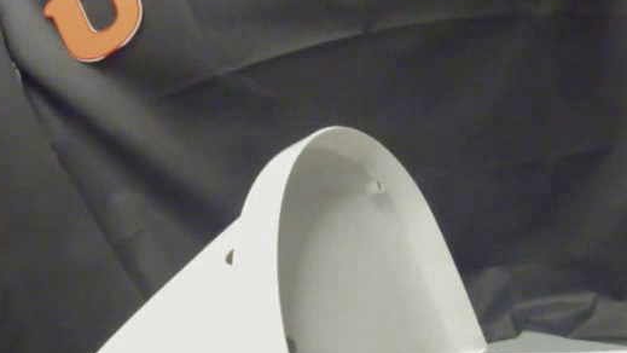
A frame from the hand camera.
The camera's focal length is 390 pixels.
Q1. How much farther off is the spot at pixel x=134, y=166 than the spot at pixel x=556, y=142? A rough figure will do.
A1. 21 cm.

Q2. Tell me the distance between the camera and the spot at pixel x=71, y=96. A rough figure will do.
A2. 97 cm.

Q3. please estimate depth for the spot at pixel x=419, y=92
A rough figure will do.
A3. 87 cm.

Q4. Camera-to-spot at pixel x=450, y=79 range? A rough figure will do.
A4. 84 cm.

Q5. The spot at pixel x=534, y=253 — depth? A rough figure will do.
A5. 97 cm.

Q6. From the camera, how far is the spot at pixel x=486, y=281? A rough figure will do.
A6. 104 cm.

Q7. How far are the spot at pixel x=556, y=142 and the spot at pixel x=134, y=166 from each other? A rough figure will do.
A7. 114 cm.

Q8. The spot at pixel x=534, y=253 is how far from the spot at pixel x=450, y=79? A rough figure will do.
A8. 60 cm.

